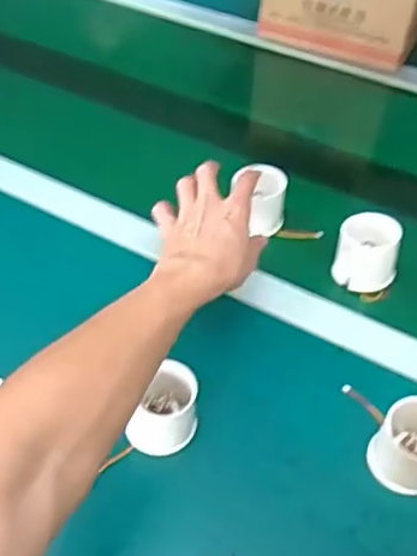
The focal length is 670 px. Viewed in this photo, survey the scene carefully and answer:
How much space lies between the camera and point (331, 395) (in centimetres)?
55.2

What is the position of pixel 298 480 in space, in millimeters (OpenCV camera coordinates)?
(67, 153, 507)

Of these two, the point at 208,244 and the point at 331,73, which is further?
the point at 331,73

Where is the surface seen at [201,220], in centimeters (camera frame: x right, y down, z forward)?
(-0.7, -4.8, 56.6)

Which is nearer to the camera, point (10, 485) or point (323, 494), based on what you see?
point (10, 485)

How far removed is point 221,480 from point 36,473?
0.698 feet

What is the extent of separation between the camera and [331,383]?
0.559 meters

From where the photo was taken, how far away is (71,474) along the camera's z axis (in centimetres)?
33.9

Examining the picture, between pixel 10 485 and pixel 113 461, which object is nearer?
pixel 10 485

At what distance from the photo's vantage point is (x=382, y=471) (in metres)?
0.510

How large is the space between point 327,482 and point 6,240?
0.393 metres

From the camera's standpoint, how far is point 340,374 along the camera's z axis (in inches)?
22.27

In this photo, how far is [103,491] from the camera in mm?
489

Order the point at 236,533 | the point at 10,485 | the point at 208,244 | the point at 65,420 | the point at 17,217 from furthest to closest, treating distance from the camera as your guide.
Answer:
the point at 17,217 → the point at 208,244 → the point at 236,533 → the point at 65,420 → the point at 10,485

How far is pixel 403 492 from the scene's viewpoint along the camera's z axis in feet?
1.661

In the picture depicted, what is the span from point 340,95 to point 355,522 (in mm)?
636

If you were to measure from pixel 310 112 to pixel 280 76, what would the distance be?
6.6 cm

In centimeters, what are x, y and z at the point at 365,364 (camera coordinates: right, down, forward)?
(13.1, 7.3, 57.7)

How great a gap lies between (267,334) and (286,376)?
42 mm

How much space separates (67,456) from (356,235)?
383mm

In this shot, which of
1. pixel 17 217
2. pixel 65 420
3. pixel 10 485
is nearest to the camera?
pixel 10 485

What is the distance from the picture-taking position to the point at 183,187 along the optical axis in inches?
23.41

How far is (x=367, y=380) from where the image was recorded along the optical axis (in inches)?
22.32
